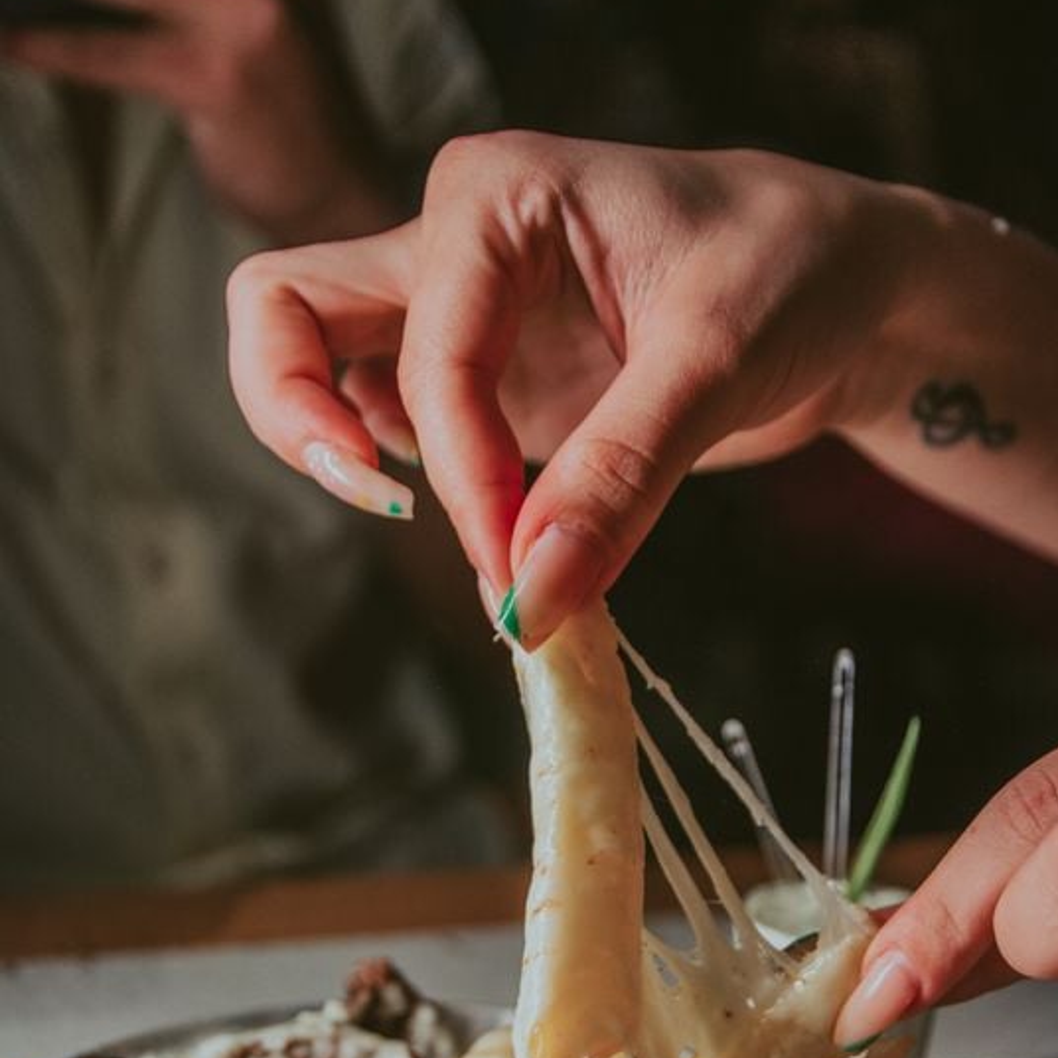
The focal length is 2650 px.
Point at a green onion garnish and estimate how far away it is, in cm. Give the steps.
Position in the image: (883, 816)
Endpoints: (851, 901), (918, 719)
Size in the image = sqrt((918 - 851)^2 + (901 - 719)^2) = 194 px
Physical size: about 3.9 cm
Distance from the camera = focal length * physical size / size in the image = 2650 * 3.9 / 194 = 53.3 cm
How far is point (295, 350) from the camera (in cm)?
49.3
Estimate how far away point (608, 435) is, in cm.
45.1
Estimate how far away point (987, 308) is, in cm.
57.9
